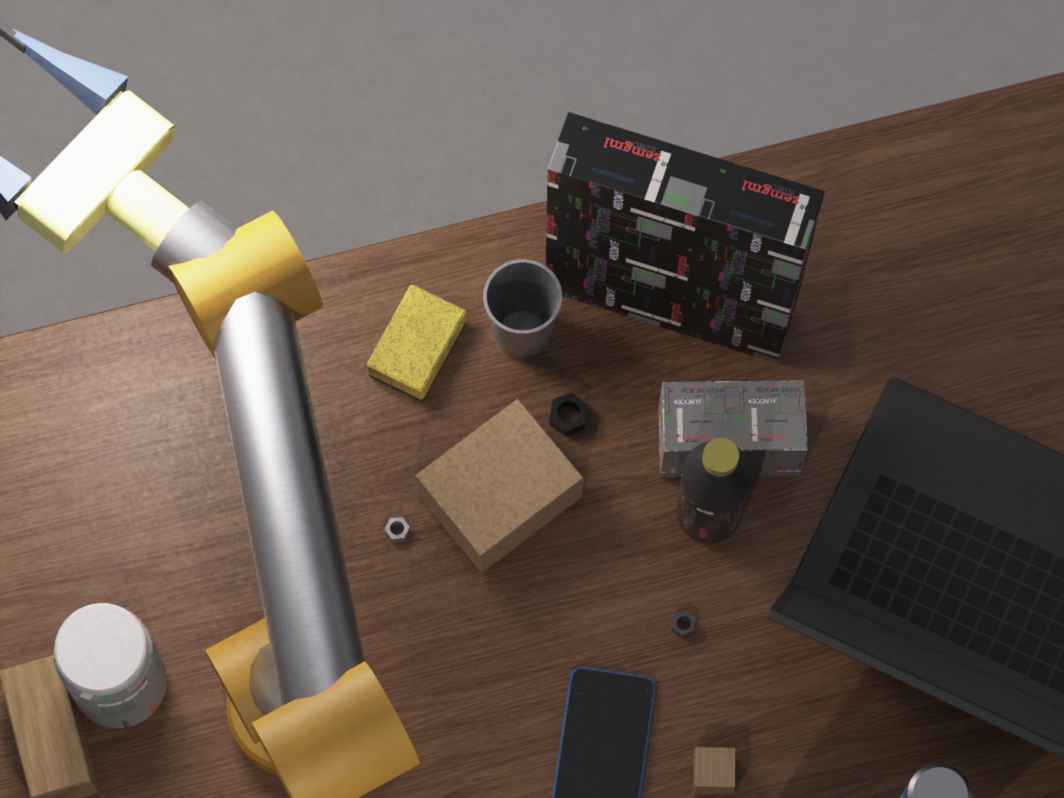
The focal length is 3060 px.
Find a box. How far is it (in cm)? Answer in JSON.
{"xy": [737, 419], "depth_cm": 265.8}
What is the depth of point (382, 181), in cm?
367.9
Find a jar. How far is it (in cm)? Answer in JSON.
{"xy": [110, 665], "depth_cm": 253.4}
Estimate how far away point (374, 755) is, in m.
2.246
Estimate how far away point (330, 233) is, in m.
3.658
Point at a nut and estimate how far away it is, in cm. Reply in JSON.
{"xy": [568, 402], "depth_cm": 273.6}
